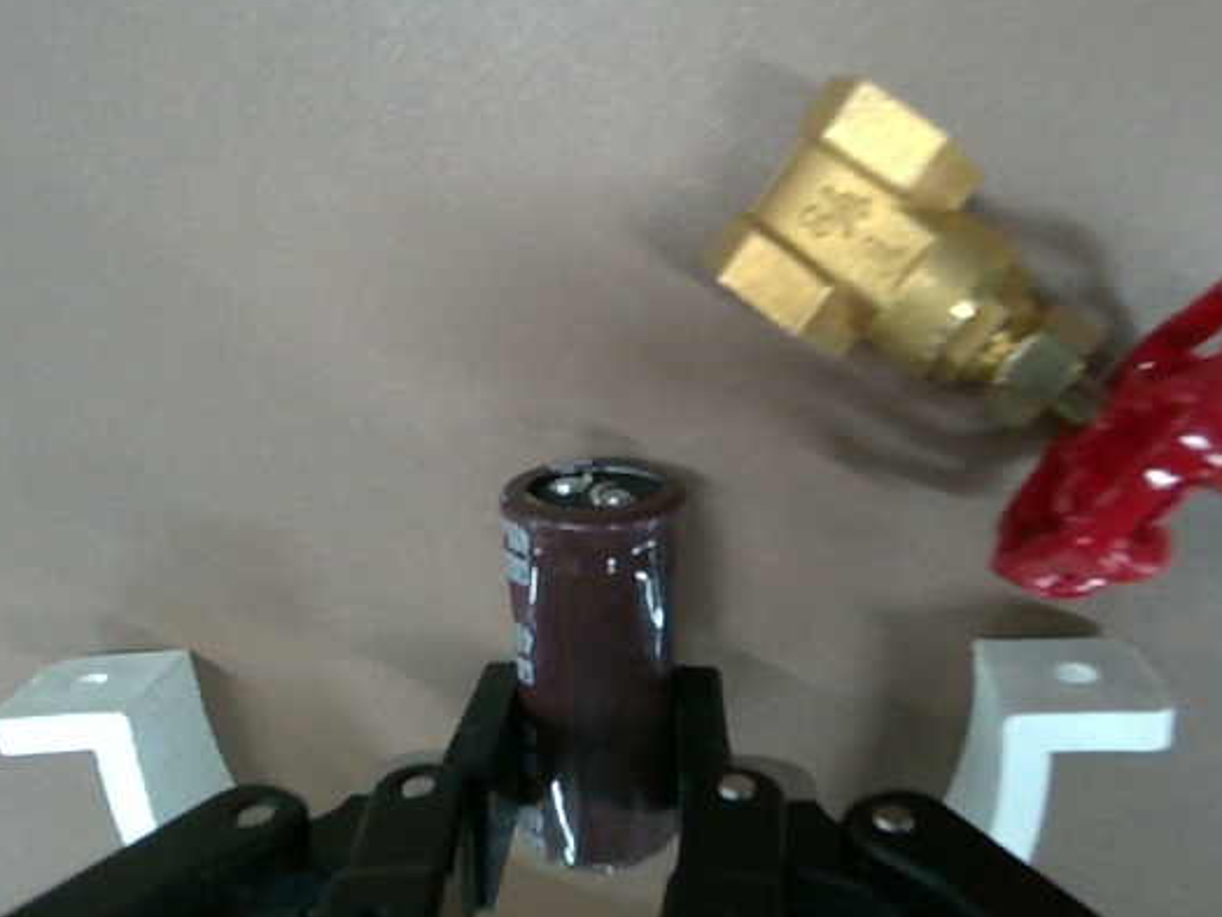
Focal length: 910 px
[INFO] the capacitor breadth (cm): 2.6
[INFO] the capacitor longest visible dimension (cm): 6.6
